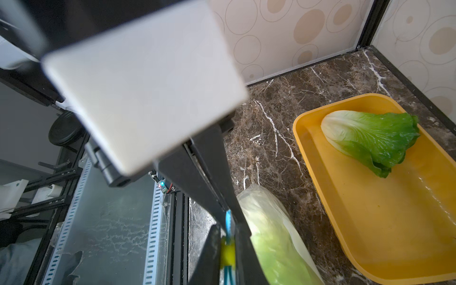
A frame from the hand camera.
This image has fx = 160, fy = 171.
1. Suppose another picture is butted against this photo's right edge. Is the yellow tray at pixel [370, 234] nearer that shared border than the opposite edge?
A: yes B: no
A: yes
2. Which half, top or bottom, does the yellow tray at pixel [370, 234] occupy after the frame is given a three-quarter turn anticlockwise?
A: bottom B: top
A: bottom
